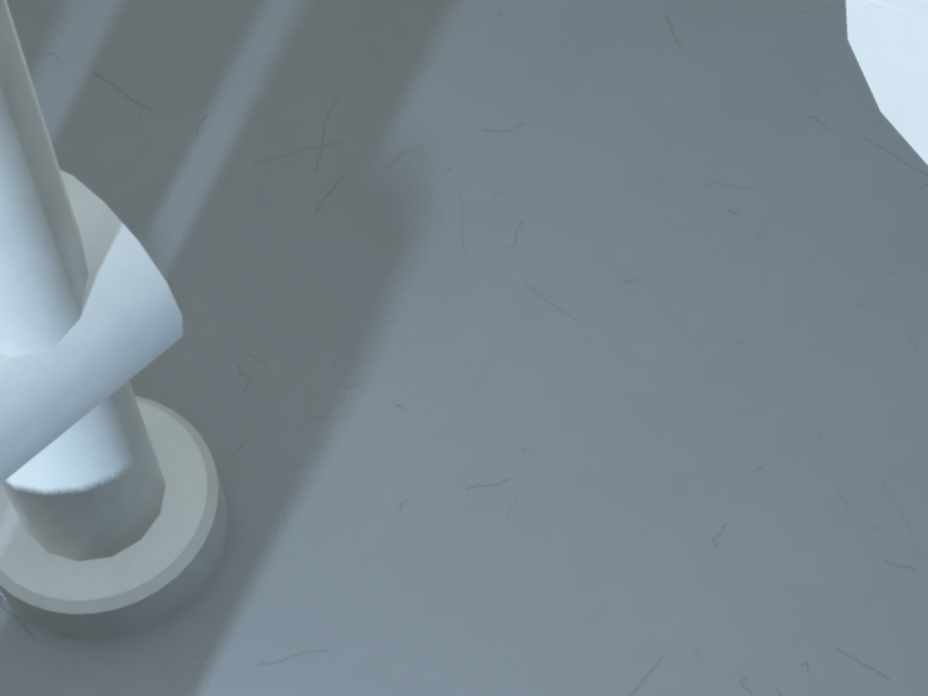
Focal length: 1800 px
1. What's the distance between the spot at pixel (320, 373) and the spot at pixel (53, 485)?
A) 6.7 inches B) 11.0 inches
A
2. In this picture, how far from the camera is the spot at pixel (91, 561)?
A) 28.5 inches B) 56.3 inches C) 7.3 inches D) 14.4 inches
A
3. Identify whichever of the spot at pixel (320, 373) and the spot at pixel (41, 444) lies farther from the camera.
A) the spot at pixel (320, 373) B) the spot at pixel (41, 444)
A
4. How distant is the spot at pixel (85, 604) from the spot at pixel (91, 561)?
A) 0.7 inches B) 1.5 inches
A
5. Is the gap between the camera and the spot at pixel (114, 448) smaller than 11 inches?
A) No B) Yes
A
